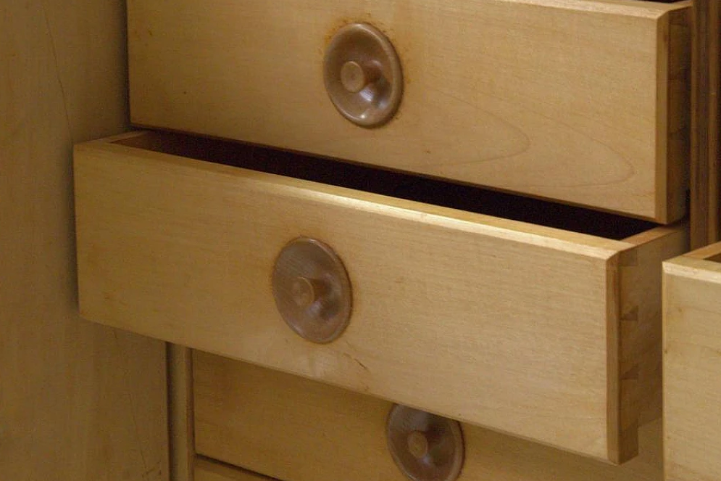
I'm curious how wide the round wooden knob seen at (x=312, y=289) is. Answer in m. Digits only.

0.07

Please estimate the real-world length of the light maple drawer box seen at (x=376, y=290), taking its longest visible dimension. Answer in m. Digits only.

0.38

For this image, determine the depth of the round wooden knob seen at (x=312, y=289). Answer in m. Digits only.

1.59

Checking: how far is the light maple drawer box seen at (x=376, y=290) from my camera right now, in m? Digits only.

1.56

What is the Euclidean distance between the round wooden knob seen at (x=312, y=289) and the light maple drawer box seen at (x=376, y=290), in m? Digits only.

0.05

